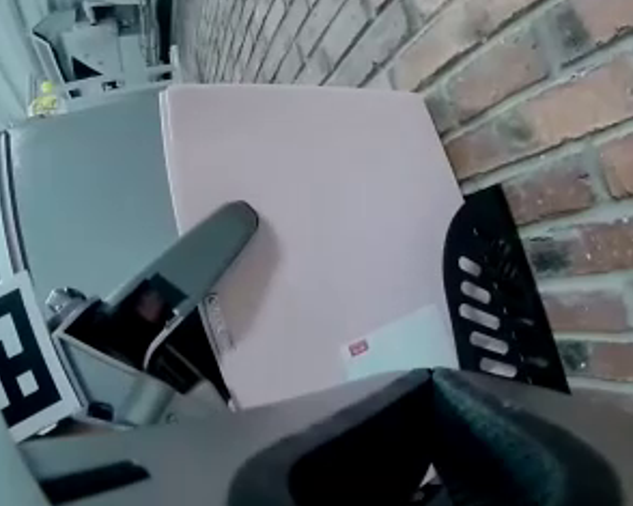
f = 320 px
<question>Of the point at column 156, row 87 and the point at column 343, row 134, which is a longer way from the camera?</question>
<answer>The point at column 156, row 87</answer>
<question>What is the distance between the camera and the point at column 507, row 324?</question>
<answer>Approximately 24.1 cm</answer>
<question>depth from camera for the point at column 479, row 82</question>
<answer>Approximately 24.4 cm</answer>
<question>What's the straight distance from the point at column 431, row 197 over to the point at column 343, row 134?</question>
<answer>Approximately 9.4 cm</answer>
